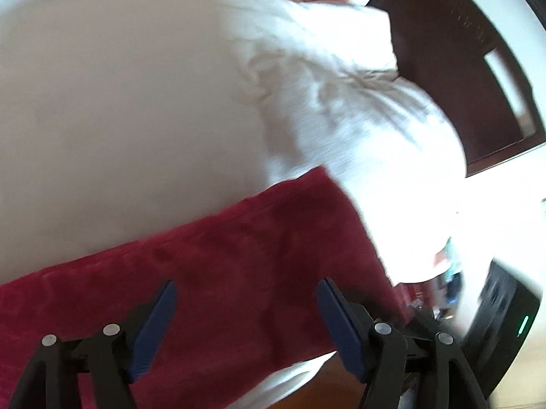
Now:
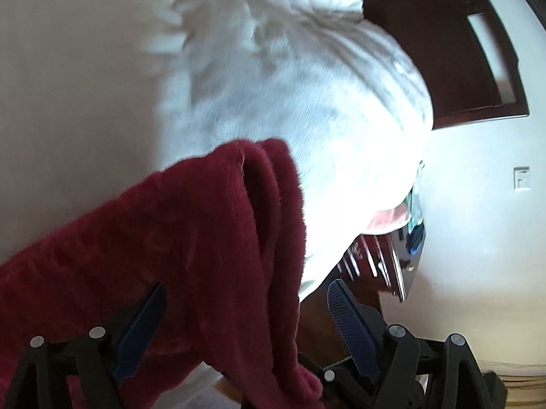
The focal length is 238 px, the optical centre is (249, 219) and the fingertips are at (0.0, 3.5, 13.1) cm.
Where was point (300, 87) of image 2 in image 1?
[356, 140]
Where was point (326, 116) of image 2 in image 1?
[376, 165]
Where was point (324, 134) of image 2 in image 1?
[375, 181]
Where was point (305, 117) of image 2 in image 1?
[360, 166]
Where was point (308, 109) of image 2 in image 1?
[363, 160]
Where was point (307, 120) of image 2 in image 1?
[362, 169]
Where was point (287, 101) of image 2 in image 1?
[347, 152]
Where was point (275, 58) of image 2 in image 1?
[336, 116]
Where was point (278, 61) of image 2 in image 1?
[339, 119]
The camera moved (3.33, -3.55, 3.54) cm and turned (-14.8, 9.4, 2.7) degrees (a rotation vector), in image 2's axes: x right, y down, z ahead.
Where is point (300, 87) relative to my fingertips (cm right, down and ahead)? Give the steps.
In image 1: (356, 140)
Lens distortion: too large to triangulate
Depth by eye ≈ 24.3 cm
Right of the camera ≈ 6.0 cm
Down from the camera ≈ -15.4 cm
Offset = (right, down, depth) − fingertips = (6.0, -15.4, 24.3) − (0.0, 3.5, 13.1) = (6.0, -18.9, 11.2) cm
Between the fingers? no
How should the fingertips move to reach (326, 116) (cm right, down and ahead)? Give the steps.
In image 1: (376, 165)
Lens distortion: too large to triangulate
Depth by eye ≈ 26.9 cm
Right of the camera ≈ 9.7 cm
Down from the camera ≈ -13.0 cm
Offset = (right, down, depth) − fingertips = (9.7, -13.0, 26.9) − (0.0, 3.5, 13.1) = (9.7, -16.5, 13.8) cm
Between the fingers? no
